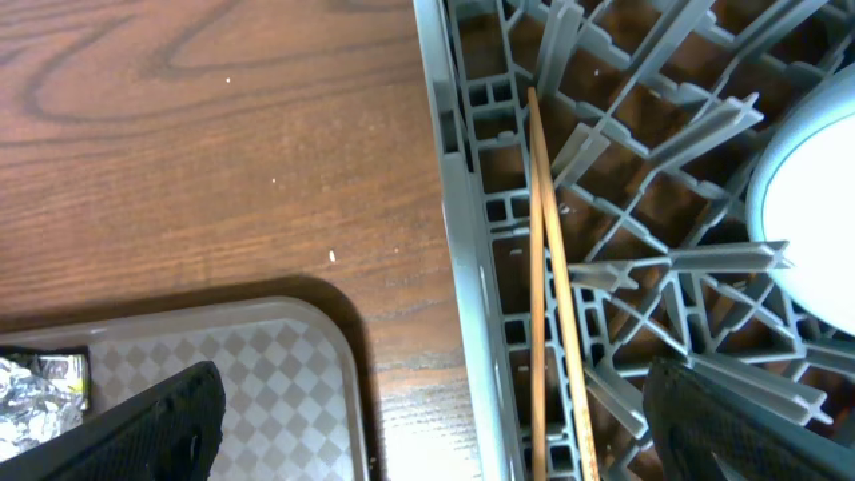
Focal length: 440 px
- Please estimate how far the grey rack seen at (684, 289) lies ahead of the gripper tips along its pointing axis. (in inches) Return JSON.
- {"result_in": 4.9}
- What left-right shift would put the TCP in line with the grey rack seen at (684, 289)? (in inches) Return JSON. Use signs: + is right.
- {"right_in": 5.4}
